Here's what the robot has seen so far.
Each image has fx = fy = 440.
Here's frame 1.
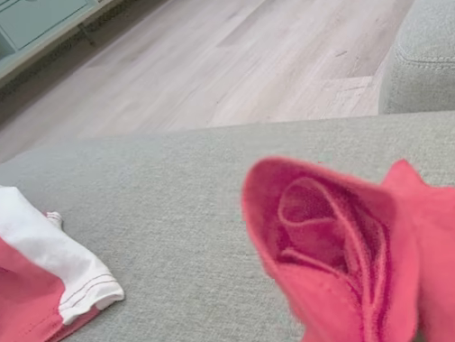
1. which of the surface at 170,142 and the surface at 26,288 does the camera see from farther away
the surface at 170,142
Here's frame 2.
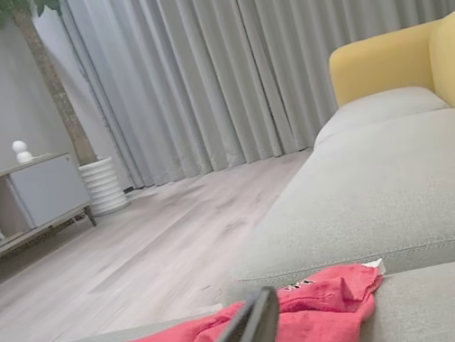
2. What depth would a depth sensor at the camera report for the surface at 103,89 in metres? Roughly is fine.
roughly 4.1 m
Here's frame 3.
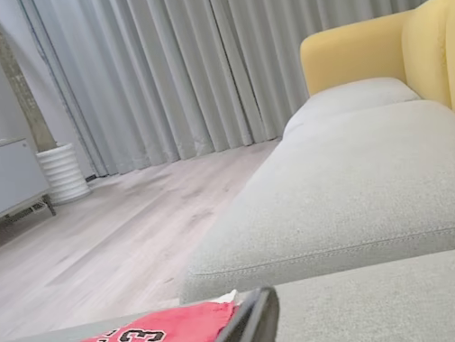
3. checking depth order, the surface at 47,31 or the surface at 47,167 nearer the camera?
the surface at 47,167
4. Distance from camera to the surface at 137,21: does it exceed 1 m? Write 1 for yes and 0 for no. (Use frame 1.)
1
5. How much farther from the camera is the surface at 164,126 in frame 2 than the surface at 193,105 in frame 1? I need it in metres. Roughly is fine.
2.6 m
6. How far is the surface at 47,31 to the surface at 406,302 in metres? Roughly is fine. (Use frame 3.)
roughly 4.0 m
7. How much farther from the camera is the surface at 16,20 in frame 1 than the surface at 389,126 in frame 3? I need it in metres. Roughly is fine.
1.1 m
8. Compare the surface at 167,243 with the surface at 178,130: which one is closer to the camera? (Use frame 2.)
the surface at 167,243
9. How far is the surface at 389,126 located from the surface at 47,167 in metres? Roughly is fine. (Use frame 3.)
roughly 2.7 m
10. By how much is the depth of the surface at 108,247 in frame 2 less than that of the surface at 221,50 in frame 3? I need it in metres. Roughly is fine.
1.2 m
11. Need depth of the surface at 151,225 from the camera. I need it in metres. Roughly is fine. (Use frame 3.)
roughly 2.3 m
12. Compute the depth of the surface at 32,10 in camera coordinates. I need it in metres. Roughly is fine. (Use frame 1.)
roughly 2.1 m
